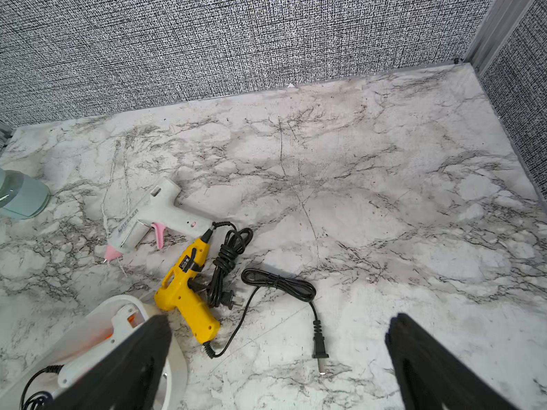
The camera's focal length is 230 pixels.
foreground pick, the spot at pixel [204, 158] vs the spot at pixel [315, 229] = The spot at pixel [315, 229]
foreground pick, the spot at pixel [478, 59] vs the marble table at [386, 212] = The marble table at [386, 212]
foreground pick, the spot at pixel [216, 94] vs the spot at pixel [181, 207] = The spot at pixel [181, 207]
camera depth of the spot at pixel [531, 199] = 338 millimetres
